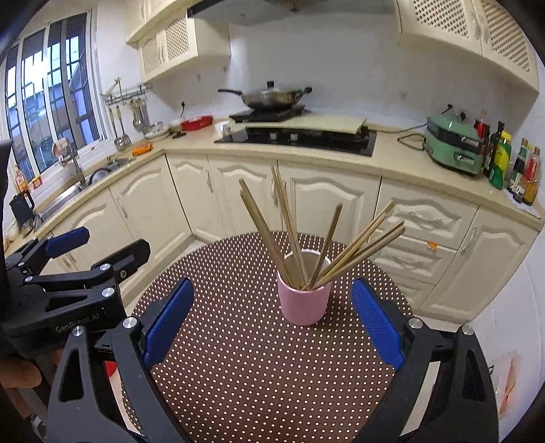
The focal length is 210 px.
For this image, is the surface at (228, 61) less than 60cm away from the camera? No
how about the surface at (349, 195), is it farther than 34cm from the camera Yes
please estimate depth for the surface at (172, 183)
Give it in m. Approx. 1.244m
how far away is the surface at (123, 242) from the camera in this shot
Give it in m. Approx. 1.000m
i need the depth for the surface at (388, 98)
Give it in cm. Approx. 84.4cm
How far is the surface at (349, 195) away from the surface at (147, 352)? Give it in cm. Approx. 75.3cm
